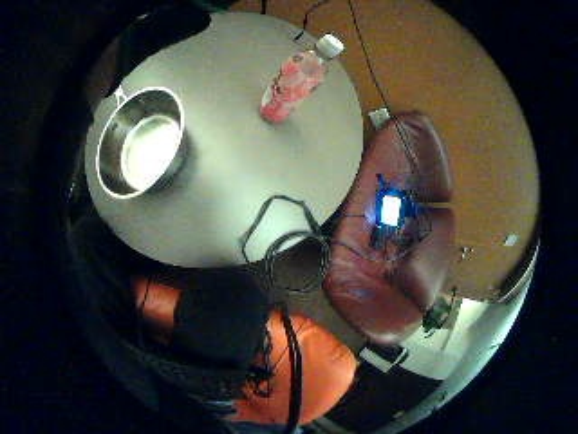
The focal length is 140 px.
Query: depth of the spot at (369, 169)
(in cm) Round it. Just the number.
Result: 43
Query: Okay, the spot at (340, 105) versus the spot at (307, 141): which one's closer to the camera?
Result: spot at (307, 141)
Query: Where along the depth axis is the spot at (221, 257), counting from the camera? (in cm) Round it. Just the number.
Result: 23
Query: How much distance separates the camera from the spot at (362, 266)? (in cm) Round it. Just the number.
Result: 36
